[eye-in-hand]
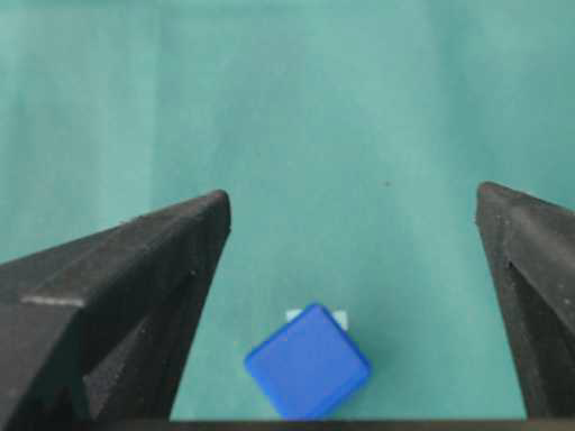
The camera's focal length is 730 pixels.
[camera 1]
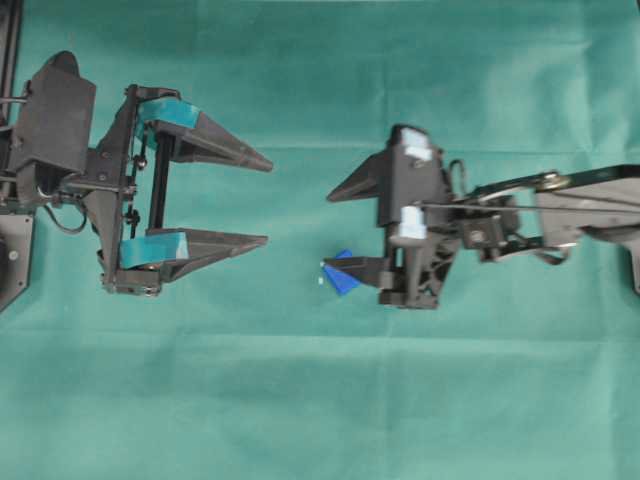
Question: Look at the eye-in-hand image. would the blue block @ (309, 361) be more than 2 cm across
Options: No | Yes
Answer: Yes

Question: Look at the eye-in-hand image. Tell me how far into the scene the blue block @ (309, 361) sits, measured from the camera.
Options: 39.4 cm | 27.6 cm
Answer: 27.6 cm

